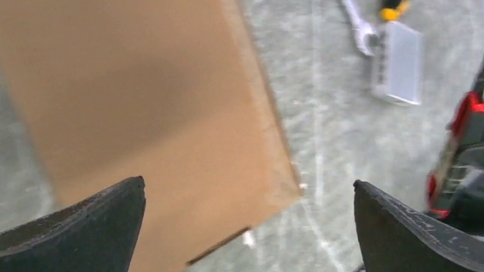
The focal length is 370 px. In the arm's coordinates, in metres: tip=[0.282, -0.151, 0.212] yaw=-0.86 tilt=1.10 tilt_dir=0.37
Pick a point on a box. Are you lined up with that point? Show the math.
Box: pixel (108, 11)
Going straight down, the gripper lands at: (126, 184)
Offset right in the picture: about -0.035 m
Offset up in the picture: about 0.117 m
Picture right, in the arm's axes = (cos(yaw), sin(yaw)) = (cos(-0.86), sin(-0.86)) = (0.652, -0.758)
Picture up, in the arm's axes = (-sin(yaw), cos(yaw)) = (0.758, 0.652)
Move = offset right * picture right + offset up * picture up = -0.035 * (0.652, -0.758) + 0.117 * (0.758, 0.652) = (0.066, 0.103) m
Goal = tip + move = (0.282, -0.151) + (0.066, 0.103) = (0.348, -0.048) m
Length of the move = sqrt(0.066^2 + 0.103^2) = 0.122 m
Lined up (within 0.02 m)? 0.122 >= 0.02, so no
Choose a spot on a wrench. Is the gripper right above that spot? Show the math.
Wrench: pixel (363, 31)
Going straight down, the gripper lands at: (126, 184)
Offset right in the picture: about 0.283 m
Offset up in the picture: about 0.201 m
Picture right, in the arm's axes = (cos(yaw), sin(yaw)) = (cos(-0.86), sin(-0.86)) = (0.652, -0.758)
Picture up, in the arm's axes = (-sin(yaw), cos(yaw)) = (0.758, 0.652)
Move = offset right * picture right + offset up * picture up = 0.283 * (0.652, -0.758) + 0.201 * (0.758, 0.652) = (0.337, -0.083) m
Goal = tip + move = (0.282, -0.151) + (0.337, -0.083) = (0.619, -0.234) m
Length of the move = sqrt(0.337^2 + (-0.083)^2) = 0.347 m
Lined up (within 0.02 m)? 0.347 >= 0.02, so no
